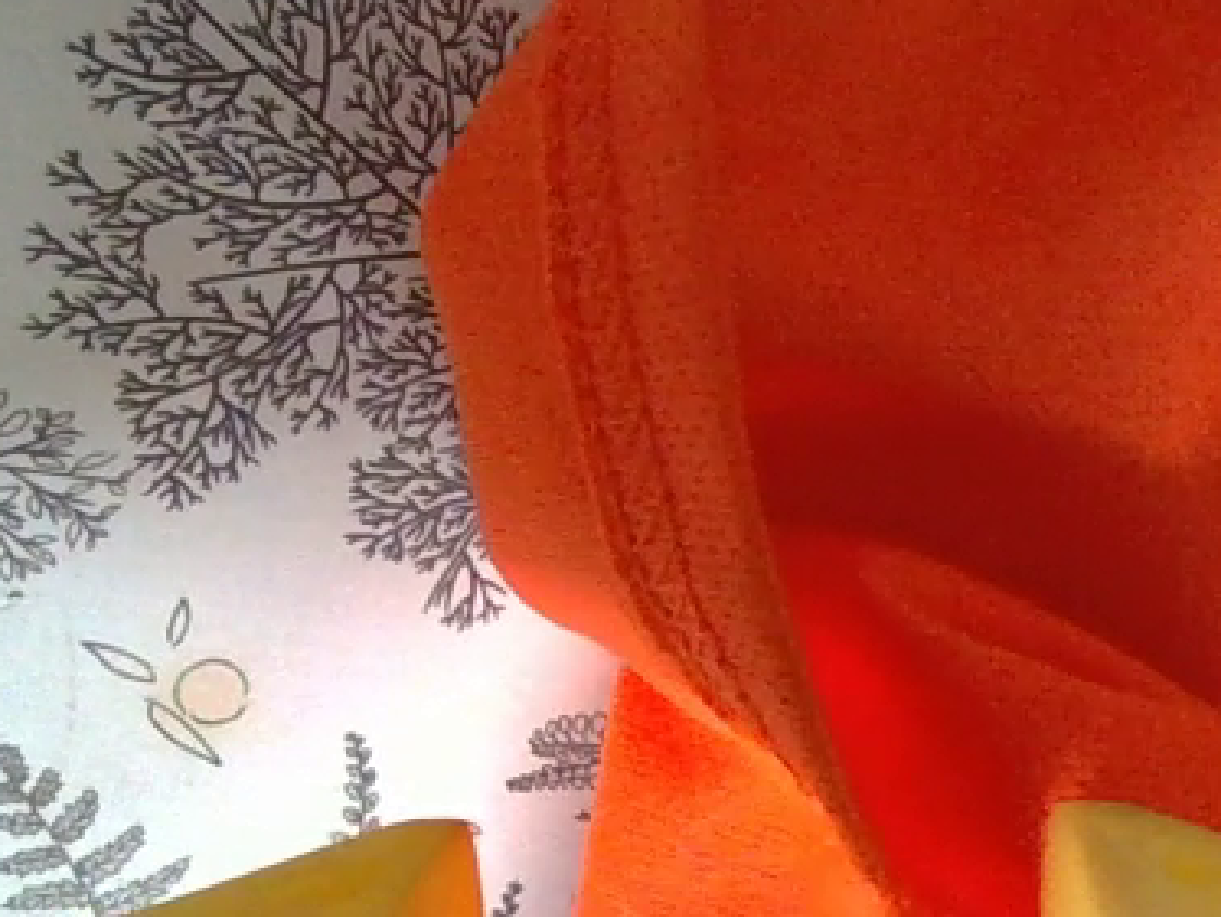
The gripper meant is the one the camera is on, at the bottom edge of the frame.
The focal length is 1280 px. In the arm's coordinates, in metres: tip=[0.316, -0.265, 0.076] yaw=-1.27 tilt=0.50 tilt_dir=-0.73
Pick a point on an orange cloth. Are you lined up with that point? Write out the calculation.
Orange cloth: pixel (1101, 262)
Spot straight below the gripper: (543, 624)
Gap right in the picture ≈ 0.062 m
Gap up in the picture ≈ 0.039 m
Picture right, in the arm's axes = (cos(yaw), sin(yaw)) = (cos(-1.27), sin(-1.27)) = (0.296, -0.955)
Picture up, in the arm's axes = (-sin(yaw), cos(yaw)) = (0.955, 0.296)
Move = gap right × picture right + gap up × picture up = 0.062 × (0.296, -0.955) + 0.039 × (0.955, 0.296) = (0.056, -0.048) m
Target = tip + move = (0.316, -0.265) + (0.056, -0.048) = (0.372, -0.313) m
Length of the move = √(0.056² + (-0.048)²) = 0.074 m
Lined up (within 0.02 m)? 0.074 ≥ 0.02, so no
